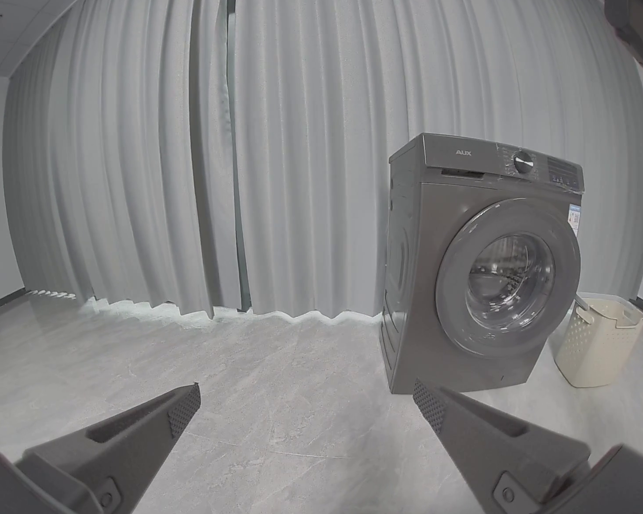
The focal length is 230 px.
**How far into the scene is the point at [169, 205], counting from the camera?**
38.4 in

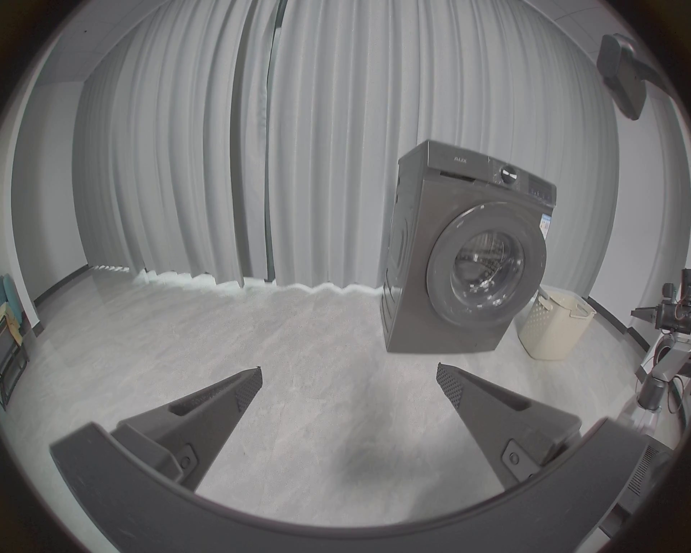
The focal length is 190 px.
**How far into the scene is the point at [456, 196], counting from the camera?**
19.6 in

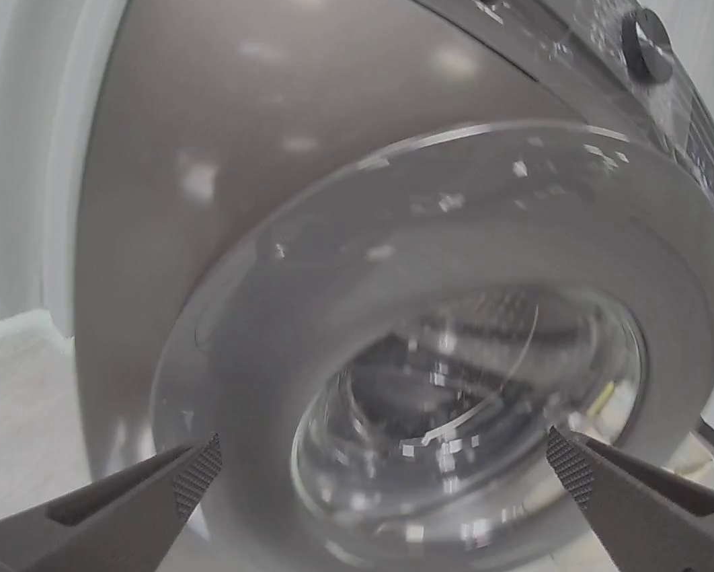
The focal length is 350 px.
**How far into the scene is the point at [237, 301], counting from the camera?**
6.4 in

